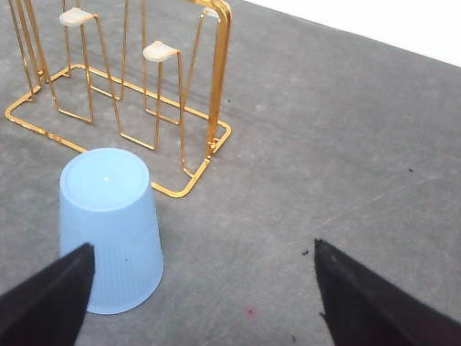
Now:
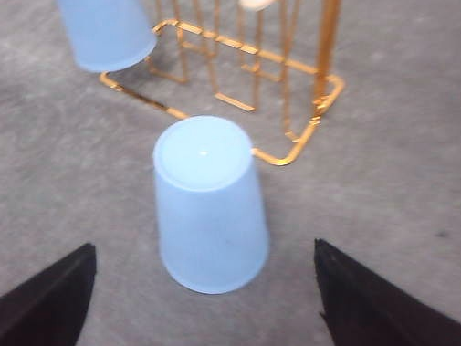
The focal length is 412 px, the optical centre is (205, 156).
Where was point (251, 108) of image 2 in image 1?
[152, 146]
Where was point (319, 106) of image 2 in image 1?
[211, 147]
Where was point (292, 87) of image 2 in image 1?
[189, 129]
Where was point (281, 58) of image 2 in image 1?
[180, 104]
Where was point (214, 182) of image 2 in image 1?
[112, 204]
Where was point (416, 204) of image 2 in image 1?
[287, 228]
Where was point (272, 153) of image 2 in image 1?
[170, 187]
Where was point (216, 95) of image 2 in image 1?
[121, 134]
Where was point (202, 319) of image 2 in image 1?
[99, 338]
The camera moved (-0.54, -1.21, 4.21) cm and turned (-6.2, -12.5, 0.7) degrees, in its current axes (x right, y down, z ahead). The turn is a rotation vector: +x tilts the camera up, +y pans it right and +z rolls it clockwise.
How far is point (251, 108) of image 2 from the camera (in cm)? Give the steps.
In image 1: (152, 146)
Lens distortion: small
Without the rotation = (152, 146) rotated by (6.2, 12.5, -0.7) degrees = (242, 101)
Parallax in x = 242 - 251 = -9 px, too small to triangulate
Depth by eye ≈ 40.2 cm
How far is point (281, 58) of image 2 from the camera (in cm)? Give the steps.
In image 1: (180, 104)
Lens distortion: small
Without the rotation = (180, 104) rotated by (6.2, 12.5, -0.7) degrees = (270, 57)
Parallax in x = 270 - 281 = -11 px
Pixels from centre = 270 - 205 = 65 px
Depth = (focal length · move right - pixels from centre · move ahead) / parallax = (412 · (-0.54) - 65 · 4.21) / (-11) = (-222.48 - 273.65) / (-11) = -496.13 / (-11) = 45.1 cm
